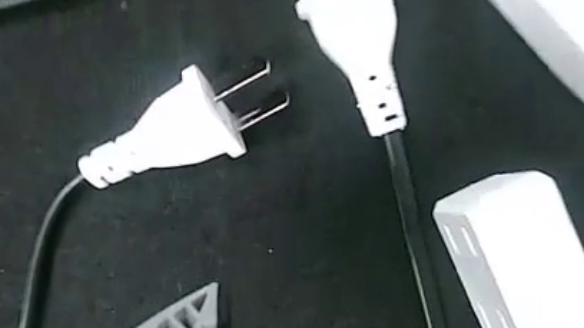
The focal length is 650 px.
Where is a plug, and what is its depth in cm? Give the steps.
Position in the image: (351, 15)
Endpoints: (312, 29), (397, 24)
Apparent size = sqrt((397 - 312)**2 + (29 - 24)**2) = 85 px
Physical size ~ 2.0 cm
Depth = focal length * physical size / apparent size = 650 * 2.0 / 85 = 15.3 cm
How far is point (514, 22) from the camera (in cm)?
16.5
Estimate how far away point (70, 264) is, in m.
0.169
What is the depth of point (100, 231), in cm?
16.8
